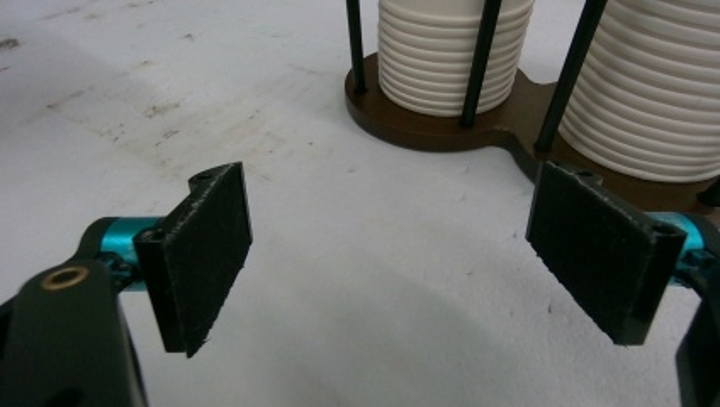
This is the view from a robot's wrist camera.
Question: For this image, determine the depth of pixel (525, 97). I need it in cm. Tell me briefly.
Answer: The depth of pixel (525, 97) is 20.0 cm.

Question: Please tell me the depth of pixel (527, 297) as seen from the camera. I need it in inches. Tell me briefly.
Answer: The camera is separated from pixel (527, 297) by 5.1 in.

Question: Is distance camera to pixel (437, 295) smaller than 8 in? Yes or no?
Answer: yes

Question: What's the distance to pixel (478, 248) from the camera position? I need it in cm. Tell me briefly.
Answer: Pixel (478, 248) has a depth from the camera of 14.4 cm.

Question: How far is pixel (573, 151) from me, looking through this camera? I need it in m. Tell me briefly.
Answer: The range from the camera to pixel (573, 151) is 0.166 m.

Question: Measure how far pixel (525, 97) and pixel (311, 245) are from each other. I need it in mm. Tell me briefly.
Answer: The 3D distance between pixel (525, 97) and pixel (311, 245) comes to 142 mm.

